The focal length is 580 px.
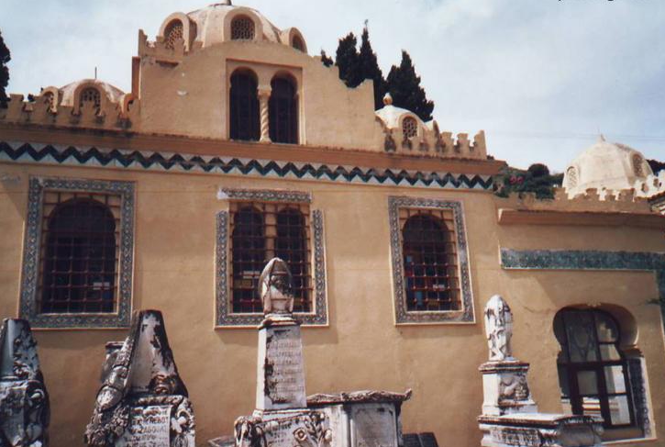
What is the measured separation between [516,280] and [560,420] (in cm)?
404

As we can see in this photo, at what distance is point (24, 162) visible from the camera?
9.28 metres

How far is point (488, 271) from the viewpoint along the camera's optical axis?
37.1 feet

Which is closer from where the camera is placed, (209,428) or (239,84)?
(209,428)

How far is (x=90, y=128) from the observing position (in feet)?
31.6

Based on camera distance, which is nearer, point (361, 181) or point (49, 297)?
point (49, 297)

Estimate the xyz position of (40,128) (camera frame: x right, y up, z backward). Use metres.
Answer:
(-4.75, 1.55, -9.40)

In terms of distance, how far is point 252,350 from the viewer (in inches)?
379

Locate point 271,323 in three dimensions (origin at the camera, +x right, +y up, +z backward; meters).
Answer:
(-0.72, -1.18, -6.82)

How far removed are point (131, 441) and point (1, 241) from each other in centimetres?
437

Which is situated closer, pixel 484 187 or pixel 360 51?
pixel 484 187

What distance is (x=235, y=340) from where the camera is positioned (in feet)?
31.5

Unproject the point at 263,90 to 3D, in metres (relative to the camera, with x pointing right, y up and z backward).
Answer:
(-1.30, 2.51, -10.98)

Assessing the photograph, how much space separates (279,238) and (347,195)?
5.01ft

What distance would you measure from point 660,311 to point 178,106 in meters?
10.5

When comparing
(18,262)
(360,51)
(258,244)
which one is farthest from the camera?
(360,51)

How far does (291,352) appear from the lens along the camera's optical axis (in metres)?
6.77

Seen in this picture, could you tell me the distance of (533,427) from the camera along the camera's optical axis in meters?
8.16

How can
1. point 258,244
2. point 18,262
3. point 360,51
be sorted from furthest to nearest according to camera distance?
1. point 360,51
2. point 258,244
3. point 18,262

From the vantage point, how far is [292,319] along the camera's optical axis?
6.91m

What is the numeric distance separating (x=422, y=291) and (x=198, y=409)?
463 cm

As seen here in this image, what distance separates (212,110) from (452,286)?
558 centimetres

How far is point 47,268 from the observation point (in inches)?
363
